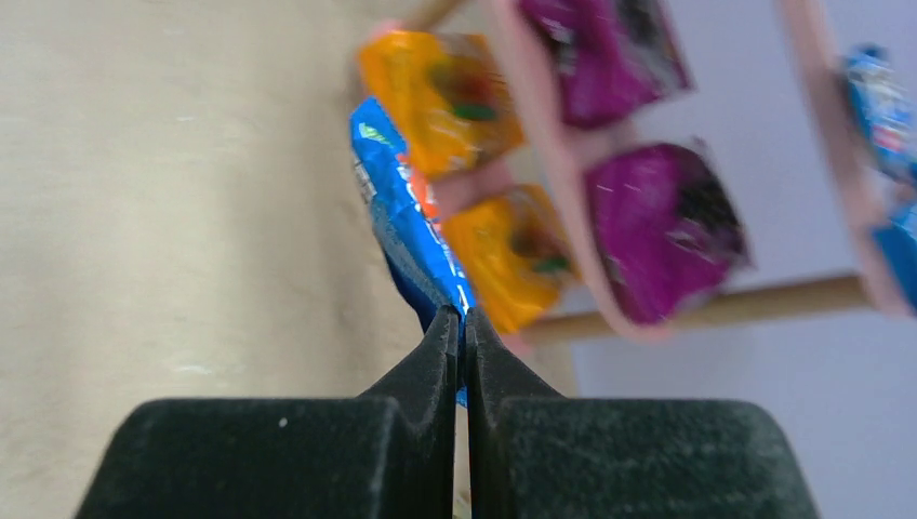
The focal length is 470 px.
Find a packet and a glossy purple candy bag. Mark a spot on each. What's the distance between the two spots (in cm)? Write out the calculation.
Packet: at (430, 78), depth ≈ 43.5 cm
Glossy purple candy bag: at (669, 237), depth ≈ 36.5 cm
Difference in the image plane ≈ 24.5 cm
Depth difference = 43.5 - 36.5 = 7.0 cm
Straight-line distance = √(difference in the image plane² + depth difference²) = √(24.5² + 7.0²) = 25.5 cm
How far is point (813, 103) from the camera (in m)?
0.25
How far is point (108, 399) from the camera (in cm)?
28.5
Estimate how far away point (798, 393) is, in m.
0.49
